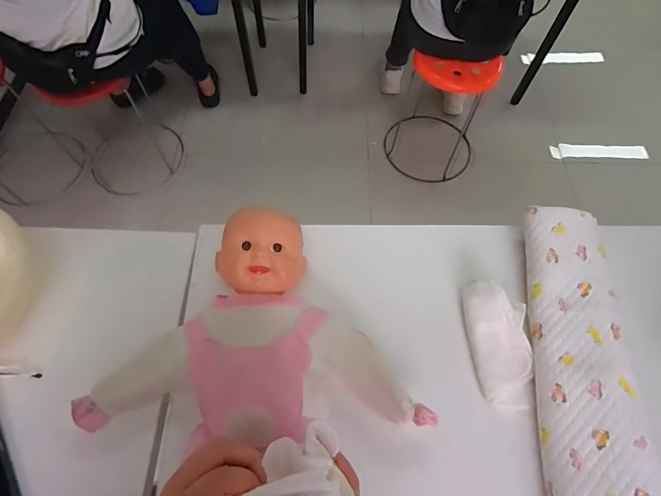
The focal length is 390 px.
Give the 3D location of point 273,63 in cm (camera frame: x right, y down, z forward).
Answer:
(-26.6, -84.9, 180.2)

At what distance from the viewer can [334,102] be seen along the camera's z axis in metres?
1.75

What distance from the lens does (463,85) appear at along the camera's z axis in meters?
1.27

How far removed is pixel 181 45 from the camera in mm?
1451

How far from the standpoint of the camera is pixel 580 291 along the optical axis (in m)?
0.52

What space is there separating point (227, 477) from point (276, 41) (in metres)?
1.93

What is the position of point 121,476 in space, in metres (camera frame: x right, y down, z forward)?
(-0.245, 0.267, 0.450)

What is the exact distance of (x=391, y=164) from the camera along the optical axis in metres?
1.60

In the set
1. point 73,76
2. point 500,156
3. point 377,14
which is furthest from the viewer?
point 377,14

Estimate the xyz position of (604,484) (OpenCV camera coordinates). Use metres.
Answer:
(0.282, 0.244, 0.418)

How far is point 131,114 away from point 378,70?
3.609 ft

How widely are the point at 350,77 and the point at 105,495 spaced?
1765 mm

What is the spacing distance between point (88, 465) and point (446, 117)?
1.71 meters

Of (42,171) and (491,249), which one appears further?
(42,171)

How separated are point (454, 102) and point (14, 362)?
5.549ft

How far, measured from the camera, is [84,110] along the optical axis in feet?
5.09

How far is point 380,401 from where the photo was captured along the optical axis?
452 millimetres

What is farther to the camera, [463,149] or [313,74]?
[313,74]

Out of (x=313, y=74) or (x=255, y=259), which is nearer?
(x=255, y=259)

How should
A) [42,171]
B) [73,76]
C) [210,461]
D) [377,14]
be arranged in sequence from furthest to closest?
[377,14] > [42,171] > [73,76] > [210,461]

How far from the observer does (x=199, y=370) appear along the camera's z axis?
433mm

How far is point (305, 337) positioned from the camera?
46.0 cm

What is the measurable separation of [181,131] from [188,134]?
0.03m
